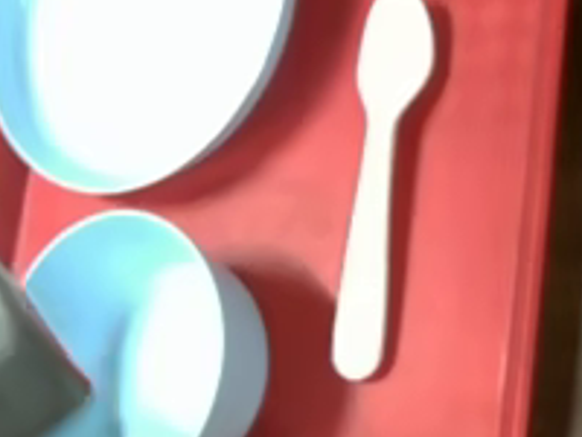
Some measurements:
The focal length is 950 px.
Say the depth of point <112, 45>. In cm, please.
Somewhere near 49.6 cm.
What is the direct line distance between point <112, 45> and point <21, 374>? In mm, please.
~331 mm
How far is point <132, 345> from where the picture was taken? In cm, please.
44.0 cm or so.
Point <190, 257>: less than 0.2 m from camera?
no
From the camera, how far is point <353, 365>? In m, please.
I'd say 0.370 m.
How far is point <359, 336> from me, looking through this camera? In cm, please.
37.2 cm from the camera.
